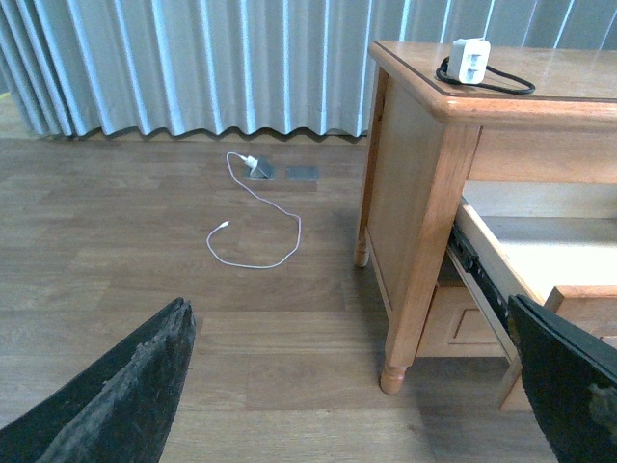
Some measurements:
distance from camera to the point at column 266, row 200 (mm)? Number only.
1283
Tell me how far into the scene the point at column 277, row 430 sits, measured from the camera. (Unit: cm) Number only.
61.5
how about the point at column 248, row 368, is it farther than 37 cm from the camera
Yes
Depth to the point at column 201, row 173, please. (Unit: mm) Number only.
1447
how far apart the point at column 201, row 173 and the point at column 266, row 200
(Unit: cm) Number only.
33.0
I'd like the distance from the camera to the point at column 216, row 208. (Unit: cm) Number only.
122.2
